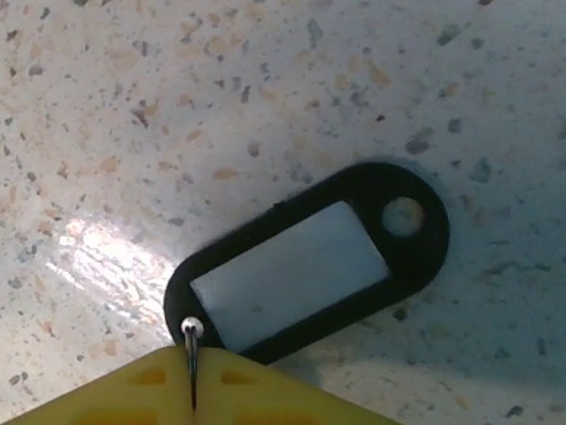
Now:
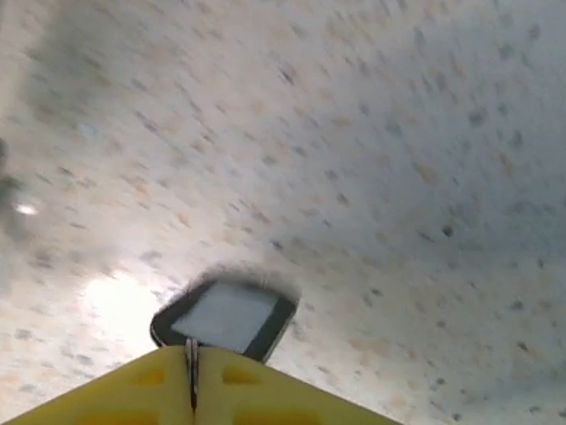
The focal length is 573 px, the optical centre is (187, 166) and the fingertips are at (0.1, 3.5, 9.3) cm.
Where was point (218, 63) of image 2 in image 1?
[48, 112]
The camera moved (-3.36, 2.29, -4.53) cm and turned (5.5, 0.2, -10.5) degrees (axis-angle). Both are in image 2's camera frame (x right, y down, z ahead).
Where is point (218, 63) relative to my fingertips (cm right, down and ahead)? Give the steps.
Same point in image 1: (48, 112)
Lens distortion: small
With the camera's turn undone = (48, 112) rotated by (-5.5, -0.2, 10.5) degrees = (54, 142)
Shift in x = 54 - 218 = -164 px
Pixels from centre = 54 - 187 = -133 px
Depth = (focal length × move right - pixels from centre × move ahead) / shift = (573 × (-3.36) - (-133) × (-4.53)) / (-164) = (-1925.28 - 602.49) / (-164) = -2527.77 / (-164) = 15.4 cm
Right of the camera = (x - centre x) × depth / focal length = (218 - 187) × 15.4 / 573 = 0.8 cm
Down from the camera = (y - centre y) × depth / focal length = (63 - 166) × 15.4 / 573 = -2.8 cm
Offset = (right, down, depth) - fingertips = (0.8, -2.8, 15.4) - (0.1, 3.5, 9.3) = (0.7, -6.3, 6.1) cm
Would the fingertips close on that exact spot? no
